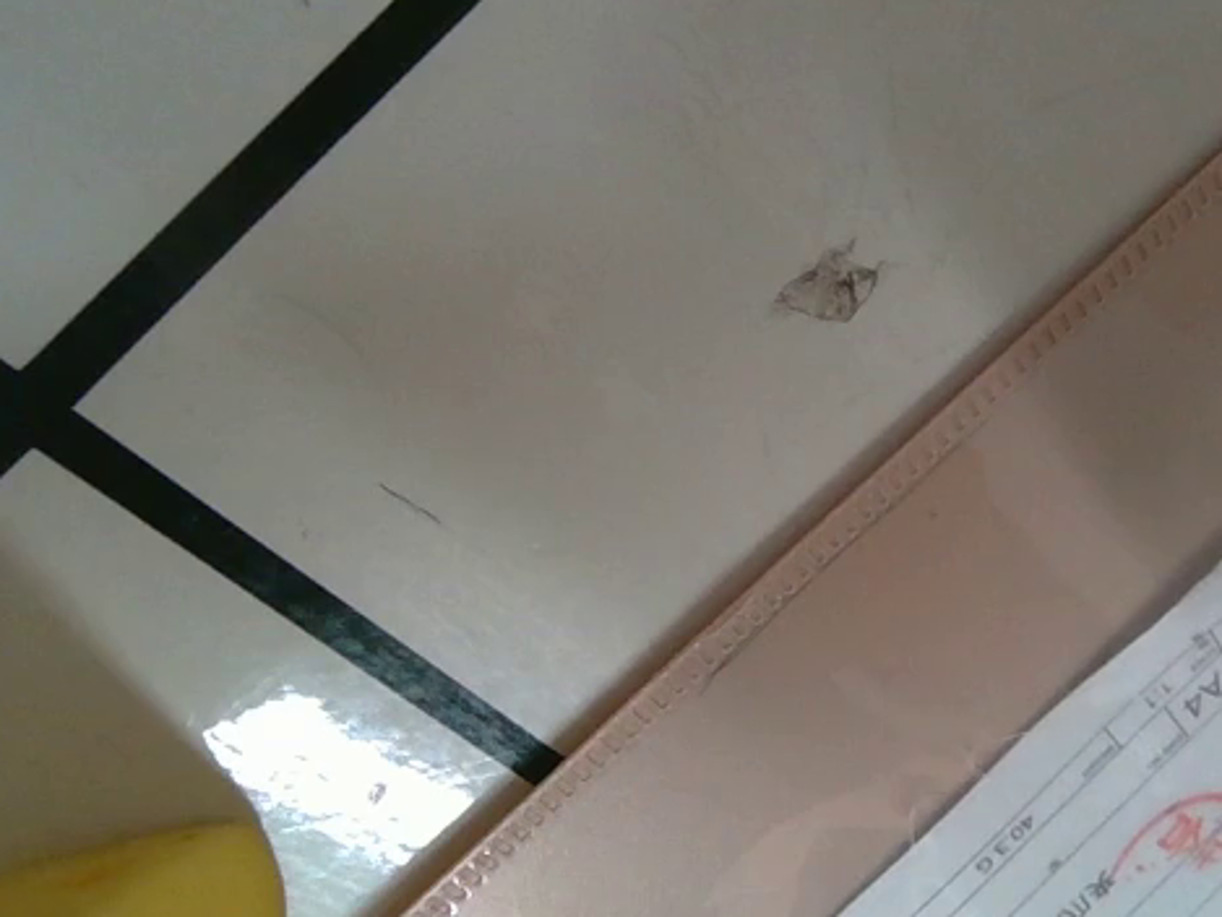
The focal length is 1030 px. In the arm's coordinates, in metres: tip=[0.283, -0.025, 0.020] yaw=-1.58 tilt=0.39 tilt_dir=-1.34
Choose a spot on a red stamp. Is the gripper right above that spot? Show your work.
Red stamp: pixel (1207, 837)
Going straight down, the gripper lands at: (721, 782)
Error right in the picture ≈ 0.068 m
Error up in the picture ≈ -0.025 m
Picture right, in the arm's axes = (cos(yaw), sin(yaw)) = (cos(-1.58), sin(-1.58)) = (-0.009, -1.000)
Picture up, in the arm's axes = (-sin(yaw), cos(yaw)) = (1.000, -0.009)
Move = error right × picture right + error up × picture up = 0.068 × (-0.009, -1.000) + (-0.025) × (1.000, -0.009) = (-0.026, -0.068) m
Goal = tip + move = (0.283, -0.025) + (-0.026, -0.068) = (0.257, -0.093) m
Distance to move = √((-0.026)² + (-0.068)²) = 0.073 m
Lined up (within 0.02 m)? 0.073 ≥ 0.02, so no
